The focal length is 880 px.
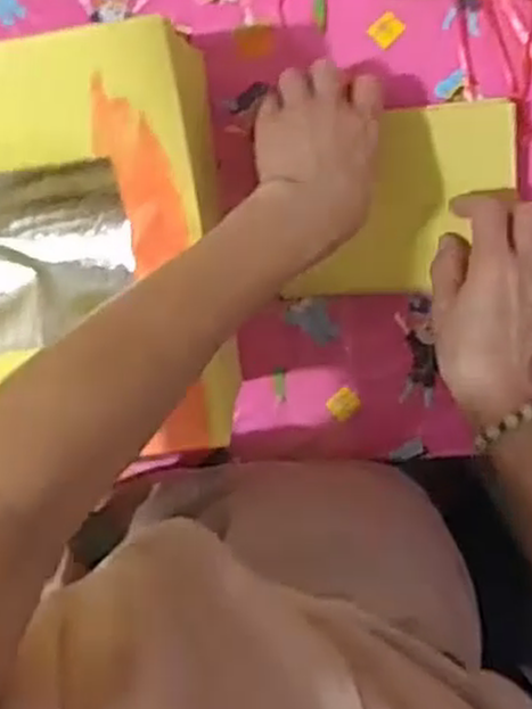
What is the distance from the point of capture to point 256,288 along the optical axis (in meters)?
0.385

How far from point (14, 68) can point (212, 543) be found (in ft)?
0.811

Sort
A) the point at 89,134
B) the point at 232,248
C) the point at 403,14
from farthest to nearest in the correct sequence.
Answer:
the point at 403,14
the point at 89,134
the point at 232,248

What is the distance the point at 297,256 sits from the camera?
0.405 m

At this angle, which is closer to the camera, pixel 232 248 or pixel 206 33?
pixel 232 248

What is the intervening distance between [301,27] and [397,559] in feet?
1.139

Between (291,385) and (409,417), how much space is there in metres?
0.084

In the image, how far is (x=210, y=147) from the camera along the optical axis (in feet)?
1.928

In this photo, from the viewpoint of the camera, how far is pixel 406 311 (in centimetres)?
61.6

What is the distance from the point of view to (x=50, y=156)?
43.7 centimetres

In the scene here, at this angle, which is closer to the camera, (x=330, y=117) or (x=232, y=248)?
(x=232, y=248)

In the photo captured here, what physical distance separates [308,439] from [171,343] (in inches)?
11.54

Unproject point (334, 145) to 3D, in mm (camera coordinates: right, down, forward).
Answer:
(38, -115, 473)

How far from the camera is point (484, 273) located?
1.707 ft

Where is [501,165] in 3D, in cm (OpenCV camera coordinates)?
(15.3, -12.4, 56.8)

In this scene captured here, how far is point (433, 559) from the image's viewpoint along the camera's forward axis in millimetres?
512

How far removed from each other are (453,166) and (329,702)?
384 millimetres

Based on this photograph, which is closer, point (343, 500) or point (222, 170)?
point (343, 500)

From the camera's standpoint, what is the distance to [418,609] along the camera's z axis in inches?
18.06

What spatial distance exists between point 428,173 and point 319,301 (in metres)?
0.113

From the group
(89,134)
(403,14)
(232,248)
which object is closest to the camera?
(232,248)

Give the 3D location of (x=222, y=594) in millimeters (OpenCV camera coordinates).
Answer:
(-16, 84, 324)

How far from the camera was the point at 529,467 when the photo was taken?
1.579ft
